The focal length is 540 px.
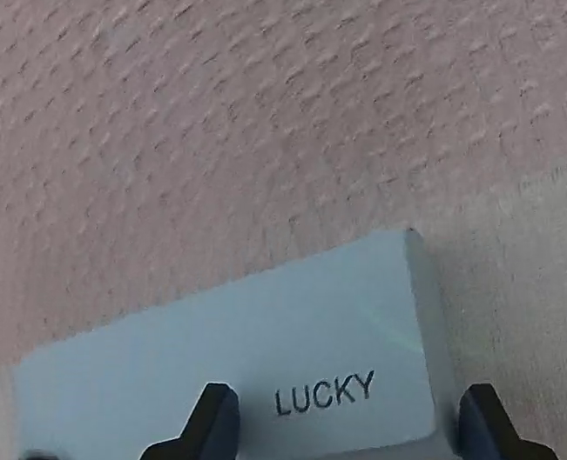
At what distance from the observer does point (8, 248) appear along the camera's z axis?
7.78 inches

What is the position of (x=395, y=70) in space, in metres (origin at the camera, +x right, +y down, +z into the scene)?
(0.030, -0.044, 0.141)

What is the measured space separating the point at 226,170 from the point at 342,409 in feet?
0.272

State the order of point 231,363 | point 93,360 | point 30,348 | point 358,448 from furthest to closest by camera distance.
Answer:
point 30,348 → point 93,360 → point 231,363 → point 358,448

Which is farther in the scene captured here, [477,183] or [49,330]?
[49,330]

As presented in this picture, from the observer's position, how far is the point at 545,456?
79mm

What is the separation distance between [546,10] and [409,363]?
3.94 inches

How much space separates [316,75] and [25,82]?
0.307ft

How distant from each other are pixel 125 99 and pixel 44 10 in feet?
0.127

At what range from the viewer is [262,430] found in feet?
0.383

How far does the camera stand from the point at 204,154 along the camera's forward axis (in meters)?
0.162

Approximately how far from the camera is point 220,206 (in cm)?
17.0

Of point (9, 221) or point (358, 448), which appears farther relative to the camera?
point (9, 221)

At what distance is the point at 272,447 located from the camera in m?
0.114

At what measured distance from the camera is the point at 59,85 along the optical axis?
156mm

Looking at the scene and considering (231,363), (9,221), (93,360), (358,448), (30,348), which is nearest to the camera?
(358,448)

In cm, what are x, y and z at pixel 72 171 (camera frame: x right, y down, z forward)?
(-7.2, -2.0, 17.3)

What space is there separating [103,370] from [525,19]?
6.08 inches

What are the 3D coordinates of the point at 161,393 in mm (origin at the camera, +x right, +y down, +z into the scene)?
(-33, 42, 134)

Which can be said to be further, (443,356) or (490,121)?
(490,121)

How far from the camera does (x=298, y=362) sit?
119mm

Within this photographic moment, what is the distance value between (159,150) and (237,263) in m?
0.045

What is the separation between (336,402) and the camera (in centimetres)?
11.1
